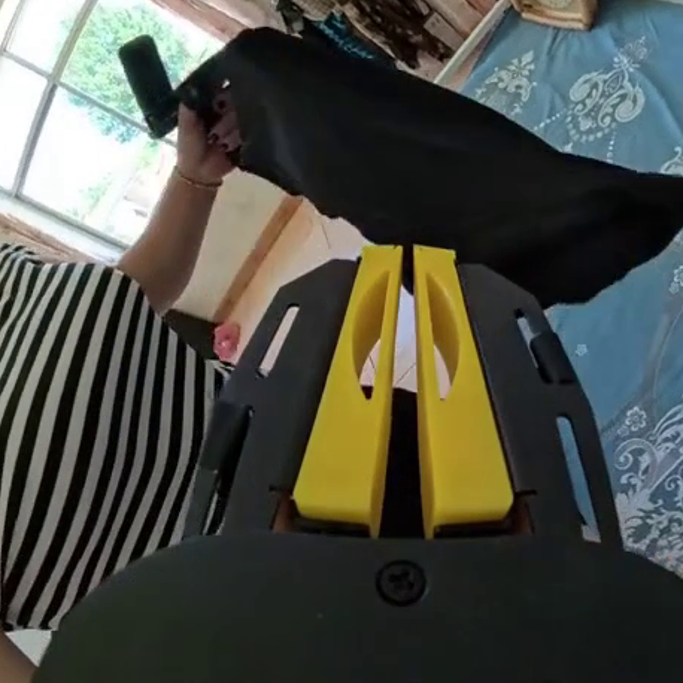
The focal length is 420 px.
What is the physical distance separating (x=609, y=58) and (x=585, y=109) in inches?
6.93

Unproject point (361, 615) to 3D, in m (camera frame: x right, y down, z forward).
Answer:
(0.001, 0.036, 0.049)

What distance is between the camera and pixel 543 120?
945mm

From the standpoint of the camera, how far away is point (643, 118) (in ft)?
2.22

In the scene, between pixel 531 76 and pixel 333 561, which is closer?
pixel 333 561

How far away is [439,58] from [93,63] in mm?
3003

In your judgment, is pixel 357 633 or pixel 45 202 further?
pixel 45 202

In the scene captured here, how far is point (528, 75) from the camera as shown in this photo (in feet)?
3.35

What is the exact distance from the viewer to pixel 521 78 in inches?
41.13

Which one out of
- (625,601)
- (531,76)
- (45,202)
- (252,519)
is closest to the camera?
(625,601)

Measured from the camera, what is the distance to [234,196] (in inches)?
159.81

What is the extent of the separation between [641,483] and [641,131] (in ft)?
2.42

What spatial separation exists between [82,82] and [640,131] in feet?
13.76

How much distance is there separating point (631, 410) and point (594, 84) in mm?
830

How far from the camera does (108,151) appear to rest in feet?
11.40

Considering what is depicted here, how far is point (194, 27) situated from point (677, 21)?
3476 millimetres

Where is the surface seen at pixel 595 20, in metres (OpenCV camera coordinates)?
(0.720, -0.906, 0.805)

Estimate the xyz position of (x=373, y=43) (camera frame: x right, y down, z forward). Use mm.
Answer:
(165, -1989, 2333)

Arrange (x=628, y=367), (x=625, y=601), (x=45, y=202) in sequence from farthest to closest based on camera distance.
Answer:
1. (x=45, y=202)
2. (x=628, y=367)
3. (x=625, y=601)

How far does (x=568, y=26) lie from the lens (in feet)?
2.89

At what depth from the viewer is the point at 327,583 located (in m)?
0.05

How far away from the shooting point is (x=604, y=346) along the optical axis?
0.70 m
